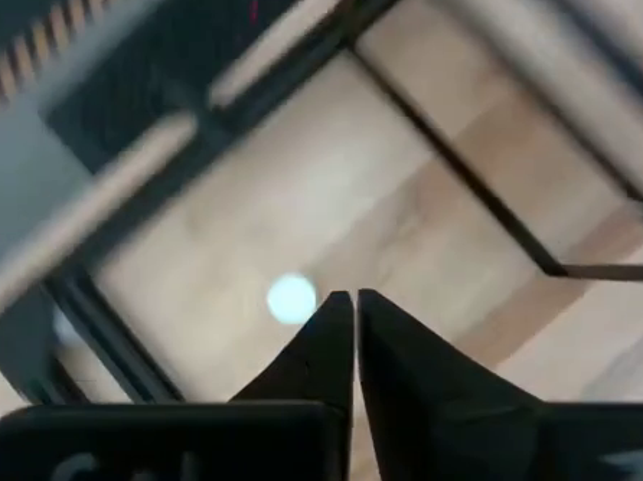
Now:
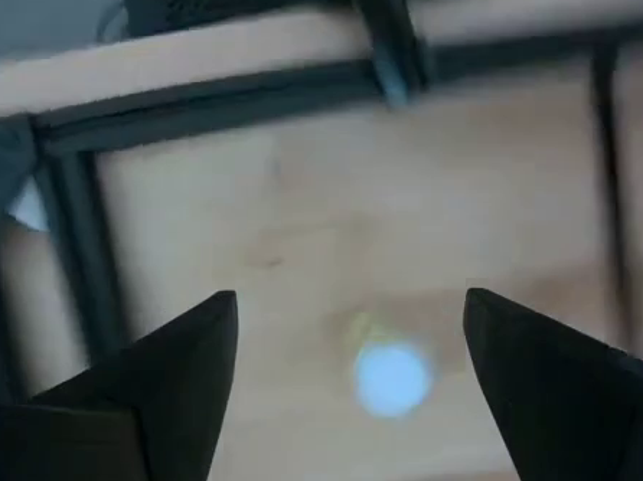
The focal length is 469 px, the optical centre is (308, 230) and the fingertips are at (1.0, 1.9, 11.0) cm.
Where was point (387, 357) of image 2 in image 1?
[282, 286]
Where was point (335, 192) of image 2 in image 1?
[235, 220]
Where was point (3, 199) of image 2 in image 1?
[46, 329]
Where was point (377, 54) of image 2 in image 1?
[203, 127]
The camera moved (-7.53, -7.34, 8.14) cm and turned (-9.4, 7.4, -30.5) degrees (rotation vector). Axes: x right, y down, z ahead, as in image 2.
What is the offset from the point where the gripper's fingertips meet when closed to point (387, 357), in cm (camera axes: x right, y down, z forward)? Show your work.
Match in image 1: (282, 286)
Lens distortion: small
Without the rotation = (282, 286) rotated by (9.4, -7.4, 30.5) degrees = (218, 175)
Disparity in y = 175 − 357 = -182 px
Pixels from centre = 175 − 230 = -55 px
Depth = (focal length × move down − pixels from centre × move ahead) ÷ disparity = (469 × (-7.34) − (-55) × 8.14) ÷ (-182) = (-3442.46 − (-447.7)) ÷ (-182) = -2994.76 ÷ (-182) = 16.5 cm
Right of the camera = (x − centre x) × depth ÷ focal length = (387 − 308) × 16.5 ÷ 469 = 2.8 cm
Down from the camera = (y − centre y) × depth ÷ focal length = (357 − 230) × 16.5 ÷ 469 = 4.5 cm
Offset = (right, down, depth) − fingertips = (2.8, 4.5, 16.5) − (1.0, 1.9, 11.0) = (1.8, 2.6, 5.5) cm
Is that point where the fingertips would close? no
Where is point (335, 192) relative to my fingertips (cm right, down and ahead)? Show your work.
Match in image 1: (235, 220)
Lens distortion: small
Without the rotation = (235, 220) rotated by (9.4, -7.4, 30.5) degrees = (208, 90)
Disparity in x = 208 − 335 = -127 px
Pixels from centre = 208 − 308 = -100 px
Depth = (focal length × move right − pixels from centre × move ahead) ÷ disparity = (469 × (-7.53) − (-100) × 8.14) ÷ (-127) = (-3531.57 − (-814)) ÷ (-127) = -2717.57 ÷ (-127) = 21.4 cm
Right of the camera = (x − centre x) × depth ÷ focal length = (335 − 308) × 21.4 ÷ 469 = 1.2 cm
Down from the camera = (y − centre y) × depth ÷ focal length = (192 − 230) × 21.4 ÷ 469 = -1.7 cm
Offset = (right, down, depth) − fingertips = (1.2, -1.7, 21.4) − (1.0, 1.9, 11.0) = (0.2, -3.6, 10.4) cm
Is that point where the fingertips would close? no
